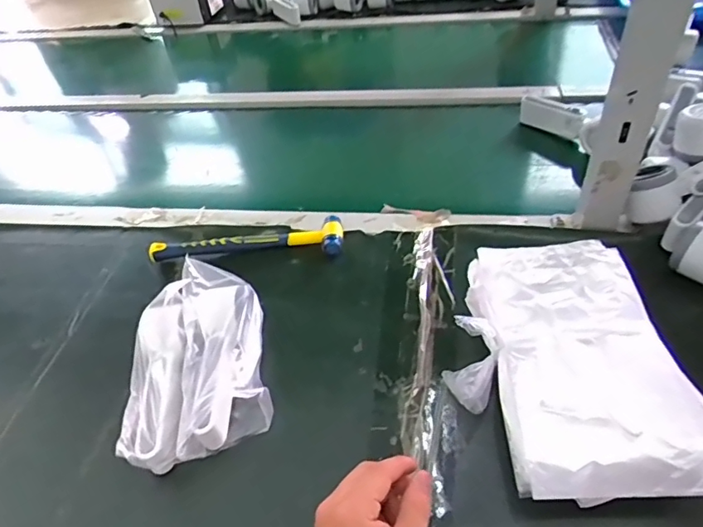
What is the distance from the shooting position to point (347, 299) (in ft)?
1.96

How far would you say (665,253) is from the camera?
0.57 metres

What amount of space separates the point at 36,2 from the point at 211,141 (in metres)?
0.72

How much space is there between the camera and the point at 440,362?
1.685 ft

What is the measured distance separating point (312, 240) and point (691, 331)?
42.2cm

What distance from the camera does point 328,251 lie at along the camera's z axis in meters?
0.63

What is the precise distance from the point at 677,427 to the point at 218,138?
6.408 feet

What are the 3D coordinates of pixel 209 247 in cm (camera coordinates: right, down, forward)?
(-17.8, -2.0, 64.5)

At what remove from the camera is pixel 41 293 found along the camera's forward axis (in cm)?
64.7

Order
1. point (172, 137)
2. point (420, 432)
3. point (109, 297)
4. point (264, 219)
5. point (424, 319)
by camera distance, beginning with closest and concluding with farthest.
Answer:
point (420, 432), point (424, 319), point (109, 297), point (264, 219), point (172, 137)

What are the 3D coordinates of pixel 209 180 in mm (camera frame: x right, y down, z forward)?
(-606, -355, 2195)

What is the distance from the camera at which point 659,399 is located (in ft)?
1.36

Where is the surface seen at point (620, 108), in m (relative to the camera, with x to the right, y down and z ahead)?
(0.265, -0.152, 0.507)

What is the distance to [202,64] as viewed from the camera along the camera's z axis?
4.394 ft

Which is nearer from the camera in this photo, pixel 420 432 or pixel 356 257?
pixel 420 432

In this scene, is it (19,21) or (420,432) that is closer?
(420,432)

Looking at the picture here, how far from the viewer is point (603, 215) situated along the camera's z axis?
1.972 ft

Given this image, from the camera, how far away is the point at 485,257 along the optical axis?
1.710 ft

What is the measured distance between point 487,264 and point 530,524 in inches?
9.12

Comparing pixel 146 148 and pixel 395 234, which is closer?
pixel 395 234

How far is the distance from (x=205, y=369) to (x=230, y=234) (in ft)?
0.78

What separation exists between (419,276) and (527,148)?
37.8 centimetres

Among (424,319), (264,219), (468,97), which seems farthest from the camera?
(468,97)
